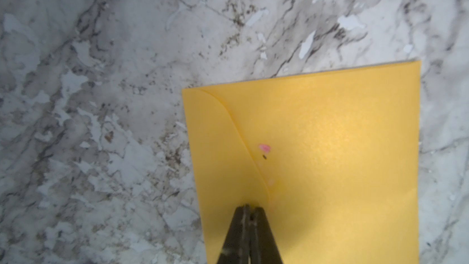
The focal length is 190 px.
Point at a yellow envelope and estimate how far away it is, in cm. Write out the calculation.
Position in the image: (325, 140)
Edges: (193, 166), (417, 166)
Span in pixels = 417 − 193 = 224 px
Real span ≈ 10.7 cm
Distance = focal length × real span / span in pixels = 190 × 10.7 / 224 = 9.1 cm
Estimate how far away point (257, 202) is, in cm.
9.3
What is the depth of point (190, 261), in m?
0.101
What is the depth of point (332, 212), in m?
0.092
